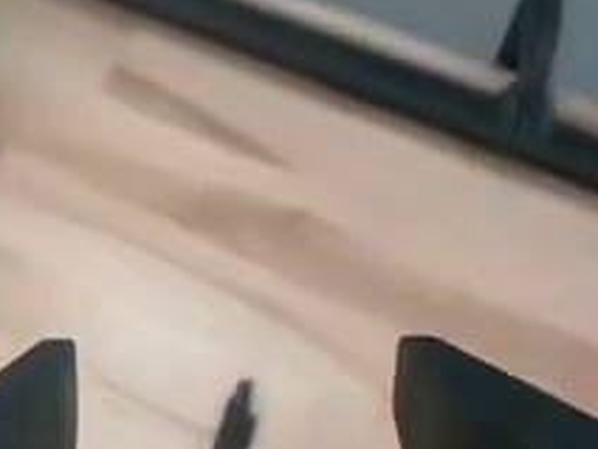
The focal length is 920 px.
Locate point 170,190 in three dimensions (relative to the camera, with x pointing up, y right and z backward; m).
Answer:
(0.016, -0.061, -0.429)

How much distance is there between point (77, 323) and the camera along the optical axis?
0.399 metres

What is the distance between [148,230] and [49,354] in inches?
12.81

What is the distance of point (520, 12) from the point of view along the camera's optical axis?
1.467ft

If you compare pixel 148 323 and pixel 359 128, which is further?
pixel 359 128

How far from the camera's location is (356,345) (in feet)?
1.331

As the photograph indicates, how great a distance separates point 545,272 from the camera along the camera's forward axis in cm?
42.6

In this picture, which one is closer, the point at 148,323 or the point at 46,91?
the point at 148,323

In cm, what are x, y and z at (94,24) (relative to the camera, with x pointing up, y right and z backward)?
(10.4, -10.6, -46.4)

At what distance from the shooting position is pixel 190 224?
1.385 feet

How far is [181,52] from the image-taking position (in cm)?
46.0

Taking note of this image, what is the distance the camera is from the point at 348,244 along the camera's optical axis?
0.424 metres

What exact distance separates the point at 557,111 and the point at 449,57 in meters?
0.057

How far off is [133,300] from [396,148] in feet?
0.471

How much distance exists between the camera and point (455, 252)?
0.427 metres

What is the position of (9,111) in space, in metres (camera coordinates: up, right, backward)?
(0.056, -0.144, -0.440)

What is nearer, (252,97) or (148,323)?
(148,323)

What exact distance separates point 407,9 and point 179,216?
1.189 meters

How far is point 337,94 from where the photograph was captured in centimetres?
45.6

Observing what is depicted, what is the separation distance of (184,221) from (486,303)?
0.138 metres

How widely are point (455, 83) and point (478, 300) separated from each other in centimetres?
10.6
